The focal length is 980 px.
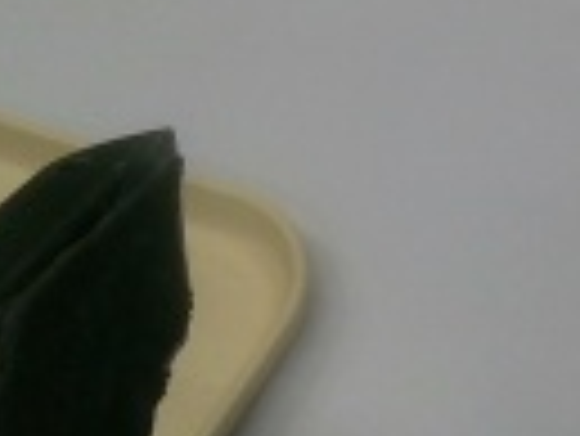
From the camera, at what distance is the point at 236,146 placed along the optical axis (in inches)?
11.55

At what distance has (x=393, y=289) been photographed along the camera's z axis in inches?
9.72

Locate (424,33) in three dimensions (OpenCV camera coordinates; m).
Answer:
(0.045, -0.062, 0.322)

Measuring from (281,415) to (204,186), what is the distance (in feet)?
0.224

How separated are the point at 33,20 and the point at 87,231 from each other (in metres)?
0.290

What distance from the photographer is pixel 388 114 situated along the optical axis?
29.5 cm

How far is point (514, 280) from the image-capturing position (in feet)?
0.796

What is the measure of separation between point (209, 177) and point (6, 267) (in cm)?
19.2

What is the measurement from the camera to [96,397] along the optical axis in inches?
3.20

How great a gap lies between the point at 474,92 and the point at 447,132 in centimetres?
2.1

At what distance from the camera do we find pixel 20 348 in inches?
2.80

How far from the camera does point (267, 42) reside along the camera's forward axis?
329mm

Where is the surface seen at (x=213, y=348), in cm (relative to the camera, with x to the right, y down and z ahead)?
(-1.7, 3.0, 23.9)

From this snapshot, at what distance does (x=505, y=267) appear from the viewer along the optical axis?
9.69 inches

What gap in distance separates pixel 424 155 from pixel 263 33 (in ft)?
0.272

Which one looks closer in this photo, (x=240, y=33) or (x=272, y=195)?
(x=272, y=195)

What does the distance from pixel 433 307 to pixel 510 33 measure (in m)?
0.119

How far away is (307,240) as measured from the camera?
26.2 centimetres

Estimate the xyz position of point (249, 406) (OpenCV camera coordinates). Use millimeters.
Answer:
(-8, 42, 228)
